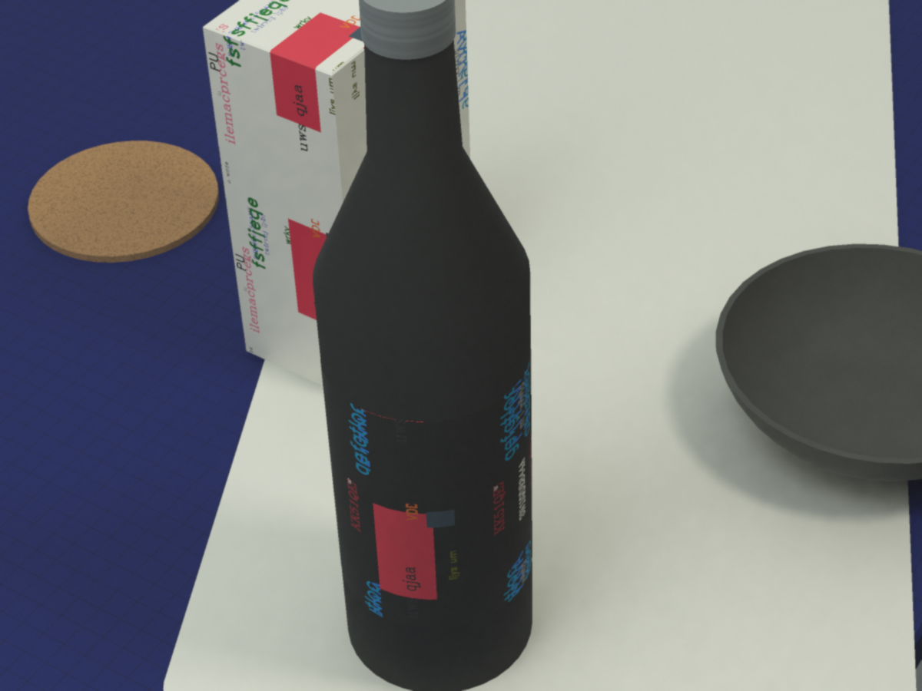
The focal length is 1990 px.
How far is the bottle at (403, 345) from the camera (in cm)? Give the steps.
Physical span ~ 7.4 cm
Edges: (319, 346), (530, 344)
Apparent span = sqrt((530 - 319)**2 + (346 - 344)**2) = 211 px
Depth = focal length * physical span / apparent span = 1990 * 7.4 / 211 = 69.8 cm
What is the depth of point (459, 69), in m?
0.879
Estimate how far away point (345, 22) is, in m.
0.822
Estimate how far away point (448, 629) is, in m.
0.764
